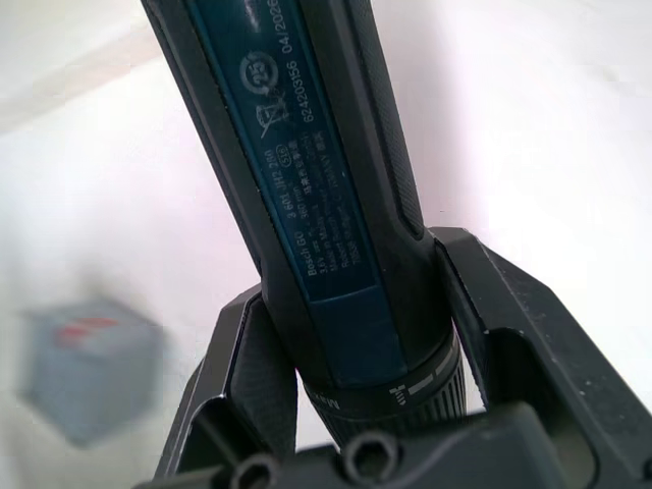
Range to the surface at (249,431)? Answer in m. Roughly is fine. About 0.06 m
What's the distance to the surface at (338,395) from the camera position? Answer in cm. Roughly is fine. About 8 cm
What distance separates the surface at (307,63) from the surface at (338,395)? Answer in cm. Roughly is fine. About 6 cm
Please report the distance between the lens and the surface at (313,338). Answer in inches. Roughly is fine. About 3 in
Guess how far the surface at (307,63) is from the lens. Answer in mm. About 56 mm
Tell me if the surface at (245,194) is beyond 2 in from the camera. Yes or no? Yes
